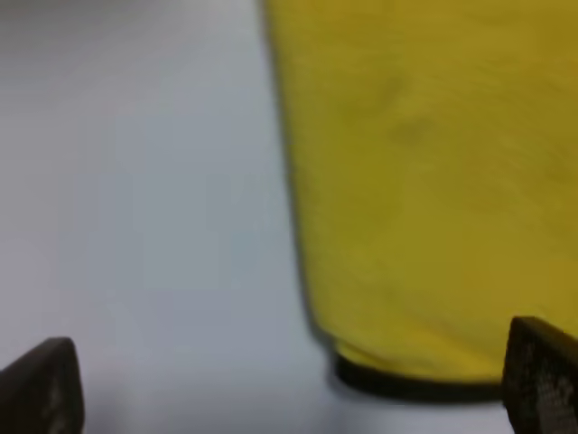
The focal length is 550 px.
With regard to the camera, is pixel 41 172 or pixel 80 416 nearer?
pixel 80 416

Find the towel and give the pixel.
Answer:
(415,181)

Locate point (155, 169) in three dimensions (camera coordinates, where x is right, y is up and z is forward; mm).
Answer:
(-50, 18, 205)

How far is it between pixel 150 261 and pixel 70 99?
0.07 metres

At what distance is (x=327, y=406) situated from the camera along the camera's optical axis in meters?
0.22

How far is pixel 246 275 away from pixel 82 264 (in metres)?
0.06

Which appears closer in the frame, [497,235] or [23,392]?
[23,392]

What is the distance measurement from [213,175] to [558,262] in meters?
0.14

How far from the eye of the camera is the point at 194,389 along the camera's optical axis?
219 millimetres

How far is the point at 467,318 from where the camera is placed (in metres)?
0.21

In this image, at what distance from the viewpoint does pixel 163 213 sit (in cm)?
20.8

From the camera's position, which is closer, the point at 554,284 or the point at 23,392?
the point at 23,392

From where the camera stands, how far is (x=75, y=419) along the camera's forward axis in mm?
113

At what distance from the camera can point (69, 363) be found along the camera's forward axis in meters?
0.11

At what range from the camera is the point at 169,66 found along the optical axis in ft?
0.66

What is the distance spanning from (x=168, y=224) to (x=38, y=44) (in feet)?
0.25

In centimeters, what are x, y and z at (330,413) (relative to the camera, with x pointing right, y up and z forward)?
(1.6, -8.0, 22.5)

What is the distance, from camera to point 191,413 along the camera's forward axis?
22.1 centimetres
